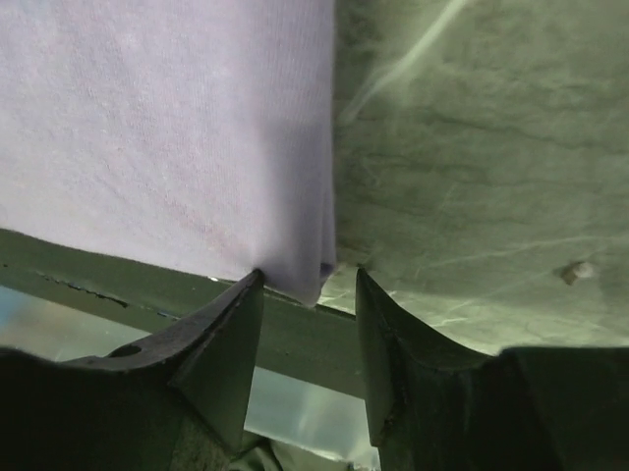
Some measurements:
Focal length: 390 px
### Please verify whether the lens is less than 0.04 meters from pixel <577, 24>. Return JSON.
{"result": false}

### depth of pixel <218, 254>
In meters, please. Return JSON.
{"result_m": 0.150}

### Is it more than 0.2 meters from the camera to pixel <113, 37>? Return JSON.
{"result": false}

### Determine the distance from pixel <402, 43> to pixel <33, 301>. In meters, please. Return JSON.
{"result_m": 0.349}

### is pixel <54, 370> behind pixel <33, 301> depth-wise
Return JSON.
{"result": false}

